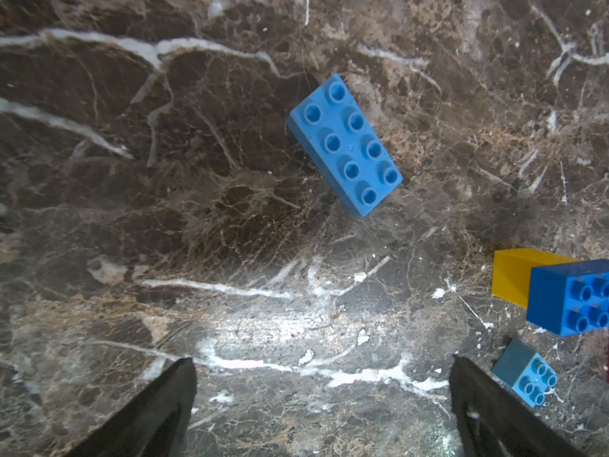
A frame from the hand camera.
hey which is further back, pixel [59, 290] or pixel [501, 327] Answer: Farther: pixel [501, 327]
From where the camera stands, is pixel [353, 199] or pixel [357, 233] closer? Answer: Pixel [353, 199] is closer to the camera.
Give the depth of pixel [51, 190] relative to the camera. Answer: The camera is 128 mm from pixel [51, 190].
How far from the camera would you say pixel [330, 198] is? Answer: Depth: 154 mm.
